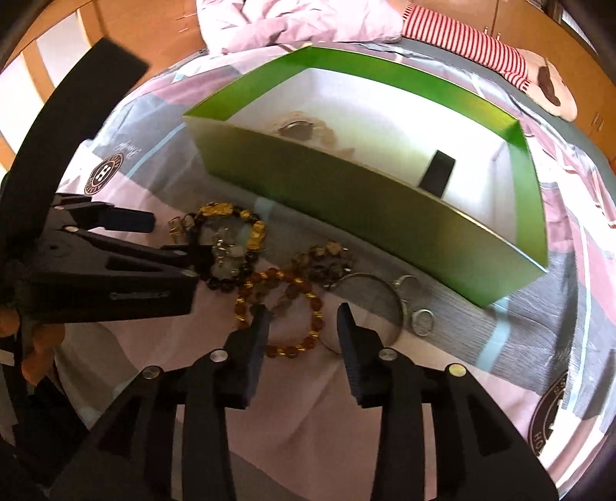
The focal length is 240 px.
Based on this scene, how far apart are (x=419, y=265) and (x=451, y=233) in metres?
0.045

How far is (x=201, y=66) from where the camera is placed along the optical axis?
1.105 feet

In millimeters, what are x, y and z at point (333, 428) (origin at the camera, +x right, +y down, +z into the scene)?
(18, 109, 115)

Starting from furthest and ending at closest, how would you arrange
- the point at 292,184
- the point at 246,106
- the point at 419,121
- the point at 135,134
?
the point at 135,134 > the point at 419,121 > the point at 246,106 > the point at 292,184

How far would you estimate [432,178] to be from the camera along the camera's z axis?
0.456 feet

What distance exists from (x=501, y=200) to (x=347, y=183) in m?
0.176

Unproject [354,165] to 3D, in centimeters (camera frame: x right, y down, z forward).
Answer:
(2.5, -4.3, 11.2)

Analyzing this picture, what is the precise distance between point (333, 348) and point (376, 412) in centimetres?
5.2

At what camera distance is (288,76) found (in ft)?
0.761

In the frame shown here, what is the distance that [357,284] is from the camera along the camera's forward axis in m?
0.158

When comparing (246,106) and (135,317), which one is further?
(246,106)

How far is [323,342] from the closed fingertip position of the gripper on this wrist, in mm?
27

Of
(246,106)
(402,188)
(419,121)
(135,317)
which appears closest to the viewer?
(135,317)

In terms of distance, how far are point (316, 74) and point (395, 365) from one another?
336 millimetres

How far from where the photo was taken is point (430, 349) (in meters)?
0.133

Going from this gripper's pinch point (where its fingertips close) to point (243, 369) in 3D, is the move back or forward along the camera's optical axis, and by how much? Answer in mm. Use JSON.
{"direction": "back", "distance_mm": 57}

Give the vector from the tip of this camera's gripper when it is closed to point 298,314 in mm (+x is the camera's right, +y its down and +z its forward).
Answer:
(-5, 5, 21)

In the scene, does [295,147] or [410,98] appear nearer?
[295,147]

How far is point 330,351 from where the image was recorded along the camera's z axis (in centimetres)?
13.9

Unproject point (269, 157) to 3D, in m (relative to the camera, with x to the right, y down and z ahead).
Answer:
(-0.022, -0.060, 0.144)

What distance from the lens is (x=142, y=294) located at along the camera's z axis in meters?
0.078

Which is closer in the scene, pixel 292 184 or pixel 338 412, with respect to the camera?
pixel 338 412

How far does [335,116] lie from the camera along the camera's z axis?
0.249 metres

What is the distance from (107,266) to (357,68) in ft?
1.025

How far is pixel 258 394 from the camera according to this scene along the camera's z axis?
12.7 cm

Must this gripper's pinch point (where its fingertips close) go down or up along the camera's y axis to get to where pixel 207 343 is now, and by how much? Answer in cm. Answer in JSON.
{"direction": "down", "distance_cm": 2.6}

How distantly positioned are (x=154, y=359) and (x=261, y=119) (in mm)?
258
